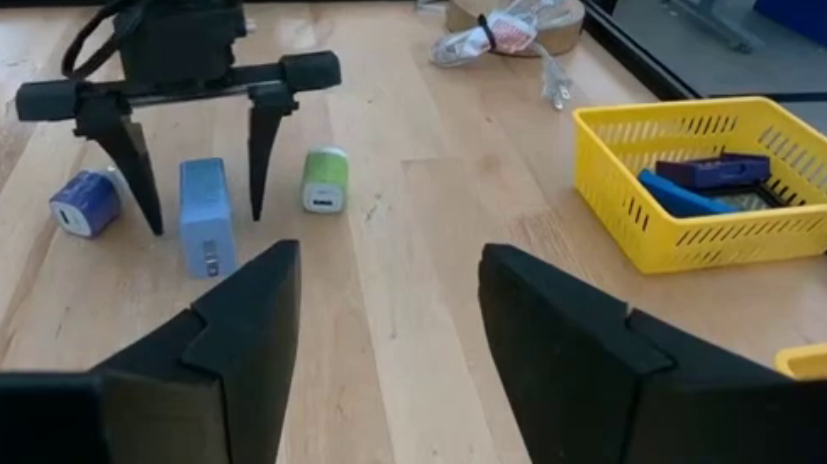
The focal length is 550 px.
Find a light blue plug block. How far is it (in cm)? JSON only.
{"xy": [205, 229], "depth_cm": 30.1}
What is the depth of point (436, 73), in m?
0.526
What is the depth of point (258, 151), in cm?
33.5
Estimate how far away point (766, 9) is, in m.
2.780
